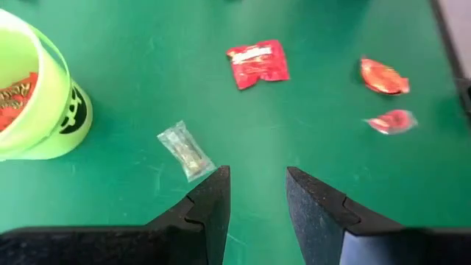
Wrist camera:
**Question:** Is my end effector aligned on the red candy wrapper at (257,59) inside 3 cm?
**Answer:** No.

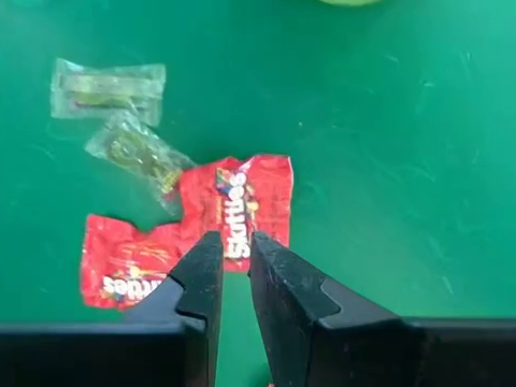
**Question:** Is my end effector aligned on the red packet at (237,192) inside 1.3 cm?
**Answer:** No.

